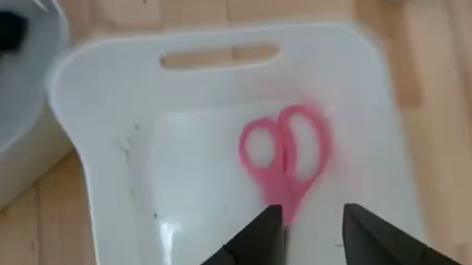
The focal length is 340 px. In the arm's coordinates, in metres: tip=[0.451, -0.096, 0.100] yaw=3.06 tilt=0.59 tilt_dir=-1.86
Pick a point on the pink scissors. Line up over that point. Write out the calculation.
Pink scissors: at (286, 189)
Spot straight below the gripper: (281, 231)
Gap right in the picture ~ 0.002 m
Gap up in the picture ~ 0.025 m
Picture right, in the arm's axes = (cos(yaw), sin(yaw)) = (cos(3.06), sin(3.06)) = (-0.997, 0.082)
Picture up, in the arm's axes = (-sin(yaw), cos(yaw)) = (-0.082, -0.997)
Move = gap right * picture right + gap up * picture up = 0.002 * (-0.997, 0.082) + 0.025 * (-0.082, -0.997) = (-0.004, -0.025) m
New position = tip + move = (0.451, -0.096) + (-0.004, -0.025) = (0.447, -0.121) m
Length of the move = sqrt((-0.004)**2 + (-0.025)**2) = 0.025 m
Lined up already (within 0.02 m)? 0.025 >= 0.02, so no
